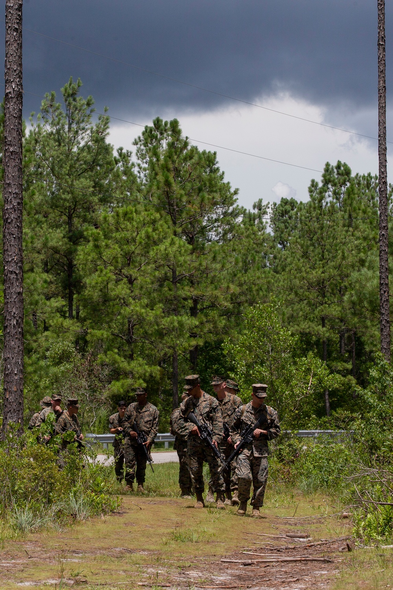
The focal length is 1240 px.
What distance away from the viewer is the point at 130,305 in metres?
44.1

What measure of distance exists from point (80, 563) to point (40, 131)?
5230 cm

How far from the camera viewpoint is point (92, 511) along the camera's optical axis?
15.8m

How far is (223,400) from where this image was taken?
2053 centimetres

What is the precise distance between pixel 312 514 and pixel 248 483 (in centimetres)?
140

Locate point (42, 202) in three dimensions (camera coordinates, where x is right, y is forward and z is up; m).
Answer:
(-7.44, 60.16, 4.47)

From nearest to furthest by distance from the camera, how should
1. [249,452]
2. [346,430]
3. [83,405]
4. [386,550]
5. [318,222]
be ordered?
[386,550] → [249,452] → [346,430] → [83,405] → [318,222]

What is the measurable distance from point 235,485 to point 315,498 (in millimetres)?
1361

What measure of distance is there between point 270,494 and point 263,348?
16.5 ft

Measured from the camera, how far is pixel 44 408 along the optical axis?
875 inches

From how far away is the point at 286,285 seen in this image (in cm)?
5906

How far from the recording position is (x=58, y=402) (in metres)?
20.2

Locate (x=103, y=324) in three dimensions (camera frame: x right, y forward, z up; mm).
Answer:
(-3456, 46094, -1084)

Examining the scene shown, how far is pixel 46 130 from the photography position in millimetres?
61781

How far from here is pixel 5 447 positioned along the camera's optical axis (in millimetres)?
16125

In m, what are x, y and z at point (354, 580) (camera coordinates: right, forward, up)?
(1.27, 9.97, -2.28)

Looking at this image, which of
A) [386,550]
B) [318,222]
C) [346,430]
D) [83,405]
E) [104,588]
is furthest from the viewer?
[318,222]

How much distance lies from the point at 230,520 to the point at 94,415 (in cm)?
2483

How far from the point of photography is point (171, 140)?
49.9 meters

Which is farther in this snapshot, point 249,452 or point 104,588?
point 249,452

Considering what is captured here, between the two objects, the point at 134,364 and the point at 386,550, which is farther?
the point at 134,364

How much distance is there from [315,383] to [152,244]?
21749 mm

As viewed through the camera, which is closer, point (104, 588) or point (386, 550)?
point (104, 588)
